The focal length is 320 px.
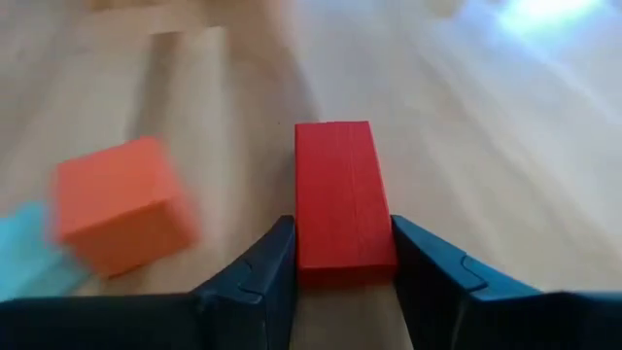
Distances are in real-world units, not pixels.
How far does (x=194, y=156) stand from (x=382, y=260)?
82 millimetres

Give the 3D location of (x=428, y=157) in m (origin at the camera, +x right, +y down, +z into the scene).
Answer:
(0.044, -0.008, 0.125)

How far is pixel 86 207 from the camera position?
0.272 feet

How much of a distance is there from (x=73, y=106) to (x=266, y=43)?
0.10 meters

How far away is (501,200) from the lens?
0.11m

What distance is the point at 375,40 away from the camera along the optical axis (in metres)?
0.17

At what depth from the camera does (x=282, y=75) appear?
15.4 centimetres

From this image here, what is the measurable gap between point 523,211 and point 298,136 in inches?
3.30

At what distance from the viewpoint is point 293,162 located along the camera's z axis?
123 millimetres

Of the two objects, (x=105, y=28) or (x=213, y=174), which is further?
(x=105, y=28)

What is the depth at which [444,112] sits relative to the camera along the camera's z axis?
140 millimetres

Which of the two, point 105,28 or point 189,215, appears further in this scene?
point 105,28

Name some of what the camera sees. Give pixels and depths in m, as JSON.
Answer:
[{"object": "orange cube", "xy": [122, 206], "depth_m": 0.084}, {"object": "red bar block", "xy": [342, 198], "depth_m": 0.101}]

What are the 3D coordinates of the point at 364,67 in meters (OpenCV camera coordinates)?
(0.024, -0.055, 0.158)

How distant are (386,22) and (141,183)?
16.0cm

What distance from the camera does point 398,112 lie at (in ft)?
0.46

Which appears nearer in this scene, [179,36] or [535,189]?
[535,189]

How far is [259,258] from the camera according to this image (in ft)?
0.24
